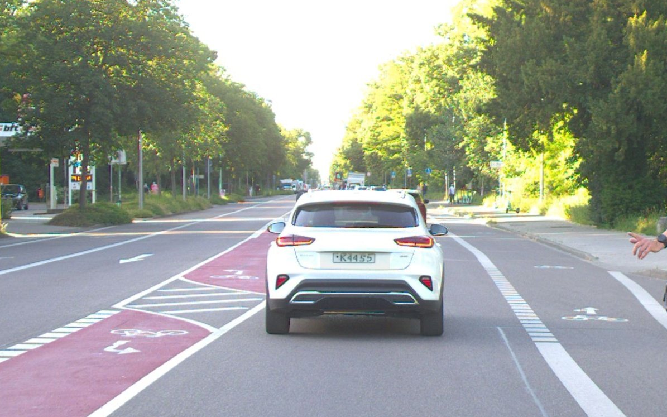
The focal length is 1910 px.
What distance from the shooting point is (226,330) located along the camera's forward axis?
2027cm

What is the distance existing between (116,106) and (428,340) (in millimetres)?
57404

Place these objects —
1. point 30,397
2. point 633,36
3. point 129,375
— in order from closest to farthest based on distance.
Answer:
1. point 30,397
2. point 129,375
3. point 633,36

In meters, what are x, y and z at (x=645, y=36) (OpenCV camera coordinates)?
(9.81, -5.38, 59.92)

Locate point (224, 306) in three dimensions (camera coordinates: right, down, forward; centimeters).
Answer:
(-139, 124, 2442)

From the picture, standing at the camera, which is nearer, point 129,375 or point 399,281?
point 129,375

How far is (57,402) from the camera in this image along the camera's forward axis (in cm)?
1341

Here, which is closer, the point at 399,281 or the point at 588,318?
the point at 399,281

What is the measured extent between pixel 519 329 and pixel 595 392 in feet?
22.9

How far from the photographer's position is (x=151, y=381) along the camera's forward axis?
14930 mm

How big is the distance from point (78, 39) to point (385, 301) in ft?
201

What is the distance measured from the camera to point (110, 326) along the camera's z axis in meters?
20.8

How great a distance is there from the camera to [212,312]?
23090 millimetres

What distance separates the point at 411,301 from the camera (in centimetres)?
1817

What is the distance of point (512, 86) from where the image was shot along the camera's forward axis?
6774 centimetres

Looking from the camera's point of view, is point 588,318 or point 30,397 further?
point 588,318

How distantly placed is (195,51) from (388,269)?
60019mm

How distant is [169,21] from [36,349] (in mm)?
61759

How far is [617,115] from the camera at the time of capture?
59388mm

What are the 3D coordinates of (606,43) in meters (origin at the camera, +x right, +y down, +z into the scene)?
(8.70, -5.21, 60.72)

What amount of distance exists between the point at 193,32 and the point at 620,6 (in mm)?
22754

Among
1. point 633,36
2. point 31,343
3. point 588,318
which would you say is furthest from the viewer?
point 633,36

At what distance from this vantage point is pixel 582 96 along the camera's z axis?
198ft
